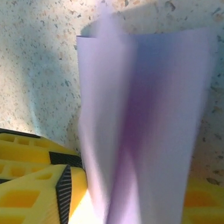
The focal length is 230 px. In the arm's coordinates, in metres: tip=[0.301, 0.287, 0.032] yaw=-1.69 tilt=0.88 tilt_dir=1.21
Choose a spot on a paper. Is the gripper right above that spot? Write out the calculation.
Paper: pixel (146, 95)
Where the gripper would land: (132, 161)
Offset right in the image ≈ 0.004 m
Offset up in the image ≈ 0.031 m
Image right, in the arm's axes = (cos(yaw), sin(yaw)) = (cos(-1.69), sin(-1.69)) = (-0.119, -0.993)
Image up, in the arm's axes = (-sin(yaw), cos(yaw)) = (0.993, -0.119)
Move = offset right × image right + offset up × image up = 0.004 × (-0.119, -0.993) + 0.031 × (0.993, -0.119) = (0.030, -0.008) m
Target = tip + move = (0.301, 0.287) + (0.030, -0.008) = (0.331, 0.279) m
Length of the move = √(0.030² + (-0.008)²) = 0.031 m
Lined up (within 0.02 m)? 0.031 ≥ 0.02, so no
